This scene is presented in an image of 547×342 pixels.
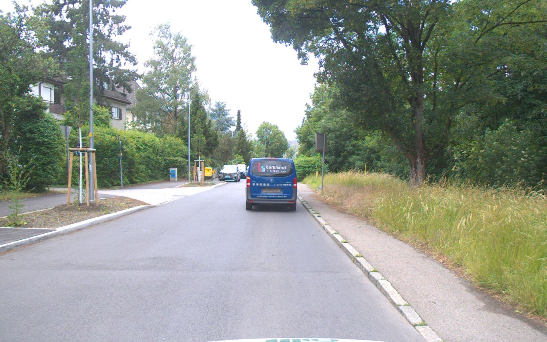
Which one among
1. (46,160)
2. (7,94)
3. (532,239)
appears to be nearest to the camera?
(532,239)

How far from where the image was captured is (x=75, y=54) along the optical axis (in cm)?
1437

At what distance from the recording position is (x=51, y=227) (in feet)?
35.7

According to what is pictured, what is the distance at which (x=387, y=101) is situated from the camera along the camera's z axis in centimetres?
2138

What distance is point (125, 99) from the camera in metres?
55.4

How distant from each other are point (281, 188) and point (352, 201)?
3054 millimetres

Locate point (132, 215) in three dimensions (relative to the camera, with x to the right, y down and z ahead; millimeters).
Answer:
(-4510, 1404, 14249)

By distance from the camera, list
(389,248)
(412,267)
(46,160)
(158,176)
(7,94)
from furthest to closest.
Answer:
(158,176)
(46,160)
(7,94)
(389,248)
(412,267)

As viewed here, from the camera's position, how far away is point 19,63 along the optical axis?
1833cm

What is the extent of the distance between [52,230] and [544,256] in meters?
9.27

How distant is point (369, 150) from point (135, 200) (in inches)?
1171

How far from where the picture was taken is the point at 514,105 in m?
28.6

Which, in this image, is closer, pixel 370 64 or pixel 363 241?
pixel 363 241

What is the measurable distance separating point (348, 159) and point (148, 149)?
22184 millimetres

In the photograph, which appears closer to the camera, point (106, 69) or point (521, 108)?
point (521, 108)

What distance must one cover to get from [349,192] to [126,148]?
1645cm

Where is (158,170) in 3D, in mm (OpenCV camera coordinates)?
(-10342, 216, 39692)

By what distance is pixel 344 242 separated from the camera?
8.98m

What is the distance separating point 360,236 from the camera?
9867 mm

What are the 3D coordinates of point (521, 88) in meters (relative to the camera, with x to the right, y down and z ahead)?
(13.10, -4.10, 24.71)

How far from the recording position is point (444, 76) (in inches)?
880

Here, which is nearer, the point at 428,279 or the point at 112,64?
the point at 428,279

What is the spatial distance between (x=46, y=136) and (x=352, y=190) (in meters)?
13.4
